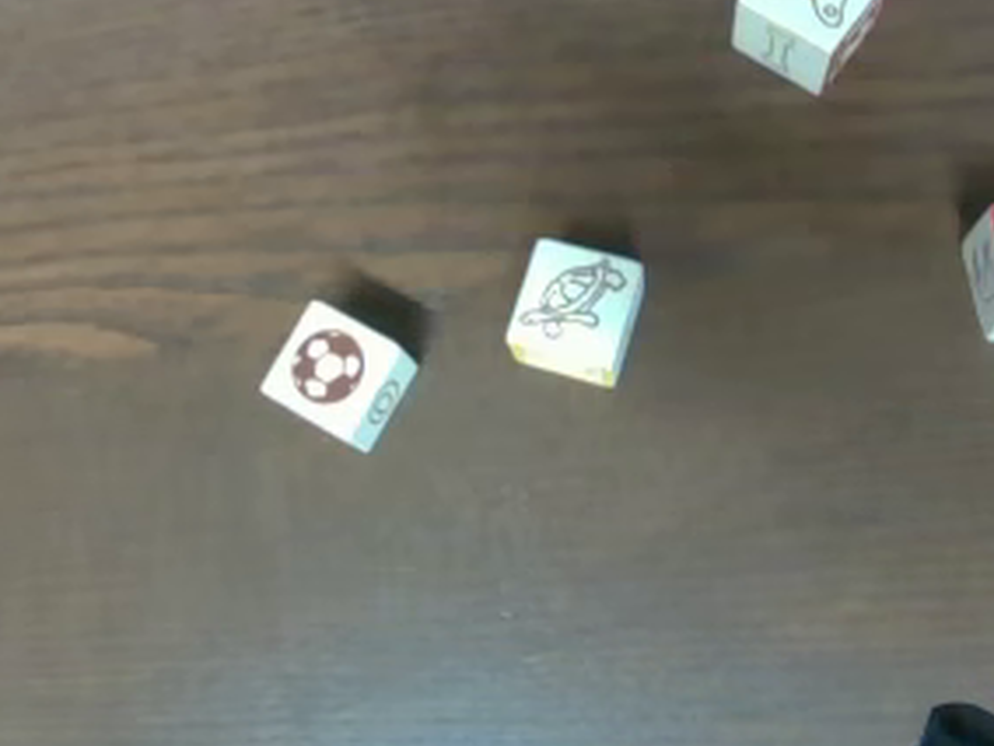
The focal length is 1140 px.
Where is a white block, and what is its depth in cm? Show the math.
Location: (341, 376)
Edges: (287, 344), (396, 408)
Size in pixels = sqrt((396 - 287)^2 + (408 - 344)^2) = 126 px
True size: about 3.6 cm
Distance from the camera = focal length * true size / size in pixels = 1140 * 3.6 / 126 = 32.6 cm
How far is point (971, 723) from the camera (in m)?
0.09
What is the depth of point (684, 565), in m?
0.31
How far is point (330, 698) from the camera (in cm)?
32.8
